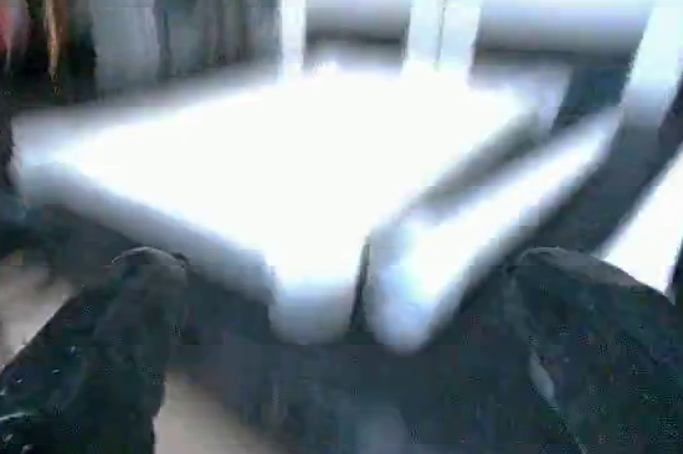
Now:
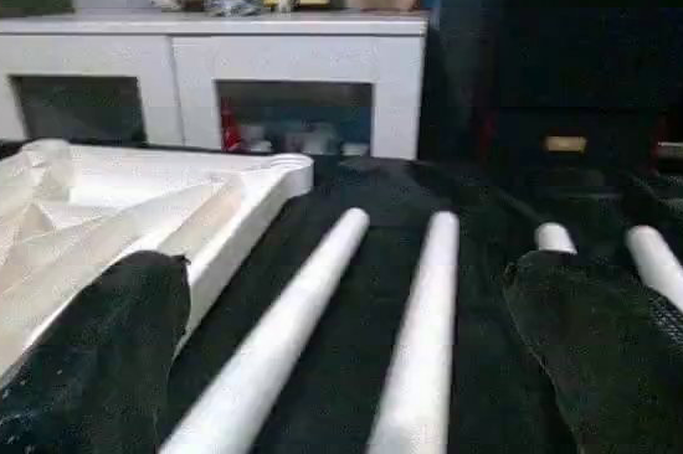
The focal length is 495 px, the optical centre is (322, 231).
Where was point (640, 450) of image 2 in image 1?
on the gripper
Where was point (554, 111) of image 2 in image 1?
out of view
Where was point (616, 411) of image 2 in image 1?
on the gripper
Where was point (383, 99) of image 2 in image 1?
[633, 66]
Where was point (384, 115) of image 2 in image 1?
[631, 82]
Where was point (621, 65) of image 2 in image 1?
out of view
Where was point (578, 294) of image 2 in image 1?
on the gripper
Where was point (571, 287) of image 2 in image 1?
on the gripper
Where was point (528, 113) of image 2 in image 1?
out of view
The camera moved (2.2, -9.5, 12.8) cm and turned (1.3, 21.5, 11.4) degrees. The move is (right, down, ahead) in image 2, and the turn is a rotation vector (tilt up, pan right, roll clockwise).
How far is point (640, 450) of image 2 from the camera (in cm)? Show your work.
Same point in image 1: it moves with the camera, so can't triangulate
Estimated depth ≈ 7.5 cm
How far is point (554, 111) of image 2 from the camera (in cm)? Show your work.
Same point in image 1: out of view, so can't triangulate
Estimated depth ≈ 72.4 cm
